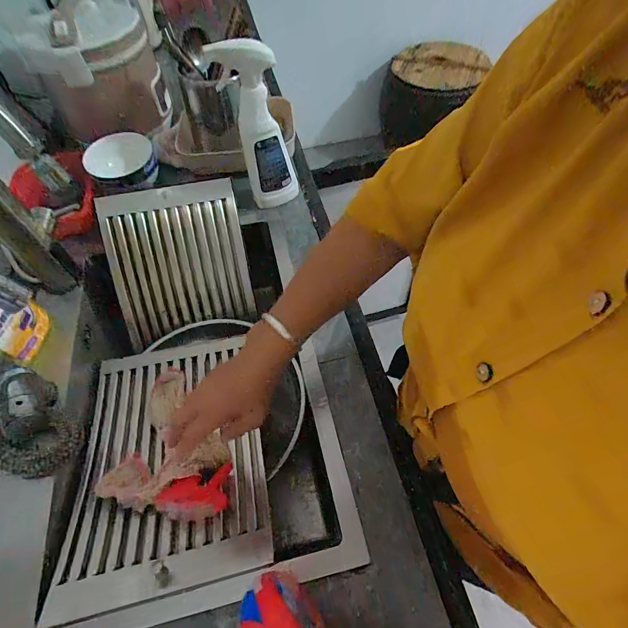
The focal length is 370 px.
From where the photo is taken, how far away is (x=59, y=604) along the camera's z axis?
1.274 feet

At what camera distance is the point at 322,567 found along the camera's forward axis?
1.309 ft

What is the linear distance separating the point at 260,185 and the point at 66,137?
0.48m

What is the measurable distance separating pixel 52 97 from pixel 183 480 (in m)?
0.75

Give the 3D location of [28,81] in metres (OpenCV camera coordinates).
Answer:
(-0.520, -0.424, 0.675)

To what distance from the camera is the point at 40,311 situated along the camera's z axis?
536mm

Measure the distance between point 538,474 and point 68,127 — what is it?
99.9cm

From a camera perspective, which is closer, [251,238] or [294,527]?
[294,527]

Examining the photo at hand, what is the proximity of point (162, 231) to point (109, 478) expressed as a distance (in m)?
0.42

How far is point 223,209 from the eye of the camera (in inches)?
27.19

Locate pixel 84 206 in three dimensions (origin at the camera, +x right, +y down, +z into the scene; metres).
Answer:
(-0.377, -0.177, 0.609)

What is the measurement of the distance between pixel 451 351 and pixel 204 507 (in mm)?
356

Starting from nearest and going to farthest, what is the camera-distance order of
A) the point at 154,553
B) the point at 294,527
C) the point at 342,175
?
the point at 154,553, the point at 294,527, the point at 342,175

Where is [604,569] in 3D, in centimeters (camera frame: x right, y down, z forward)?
(14.6, 12.8, 18.6)

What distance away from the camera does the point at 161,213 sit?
662mm

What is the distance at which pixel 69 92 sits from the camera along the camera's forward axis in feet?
2.27

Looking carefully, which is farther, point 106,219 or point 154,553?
point 106,219

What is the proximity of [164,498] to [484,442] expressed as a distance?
1.232 ft

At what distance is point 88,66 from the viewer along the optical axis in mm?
639

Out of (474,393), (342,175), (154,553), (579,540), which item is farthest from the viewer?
(342,175)

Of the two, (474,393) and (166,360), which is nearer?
(474,393)

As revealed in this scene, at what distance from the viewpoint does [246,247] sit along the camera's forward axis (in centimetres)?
74.6

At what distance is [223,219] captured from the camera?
0.70m
